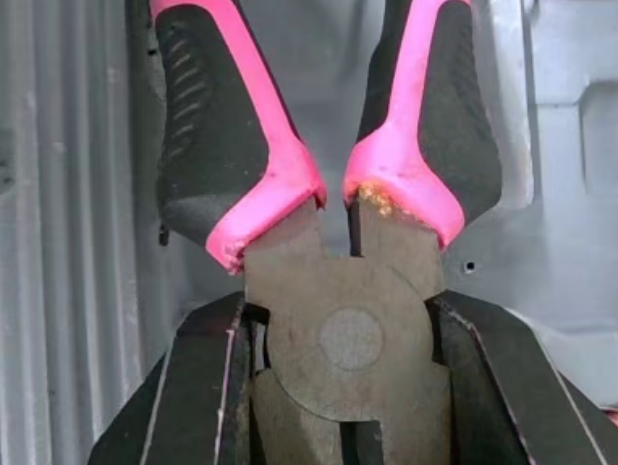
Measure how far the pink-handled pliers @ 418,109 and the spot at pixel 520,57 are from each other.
Best guess: 50 millimeters.
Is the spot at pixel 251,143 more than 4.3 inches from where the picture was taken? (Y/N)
N
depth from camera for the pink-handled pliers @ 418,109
That's 91 millimeters.
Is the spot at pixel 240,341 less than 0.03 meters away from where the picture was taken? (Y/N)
N
